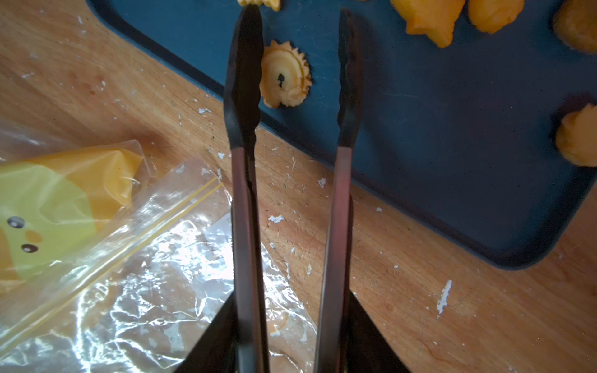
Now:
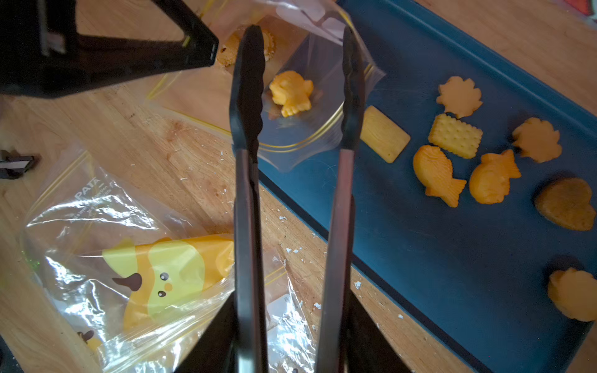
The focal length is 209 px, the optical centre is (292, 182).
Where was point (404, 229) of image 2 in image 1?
[378, 94]
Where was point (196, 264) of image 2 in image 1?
[67, 194]
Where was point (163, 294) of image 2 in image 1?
[32, 248]
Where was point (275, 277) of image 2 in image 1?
[206, 192]
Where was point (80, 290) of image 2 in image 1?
out of view
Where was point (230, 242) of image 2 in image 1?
[117, 154]
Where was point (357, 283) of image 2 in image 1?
[322, 181]
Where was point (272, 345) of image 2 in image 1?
[223, 278]
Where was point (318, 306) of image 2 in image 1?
[274, 219]
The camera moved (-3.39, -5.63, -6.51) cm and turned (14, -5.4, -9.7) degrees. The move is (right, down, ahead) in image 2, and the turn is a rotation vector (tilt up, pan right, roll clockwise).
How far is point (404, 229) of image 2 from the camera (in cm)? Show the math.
Same point in image 1: (378, 94)
Lens distortion: small, but non-square pixels can throw off triangulation
Depth ≈ 22.1 cm
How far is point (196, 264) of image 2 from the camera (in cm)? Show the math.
Same point in image 1: (67, 194)
Lens distortion: small
Without the rotation = (67, 194) rotated by (-14, 5.4, 9.7) degrees = (99, 208)
Parallax in x = 99 - 196 = -97 px
Pixels from centre = 99 - 292 = -193 px
Depth = (focal length · move right - pixels from centre · move ahead) / parallax = (209 · (-3.39) - (-193) · (-6.51)) / (-97) = (-708.51 - 1256.43) / (-97) = -1964.94 / (-97) = 20.3 cm
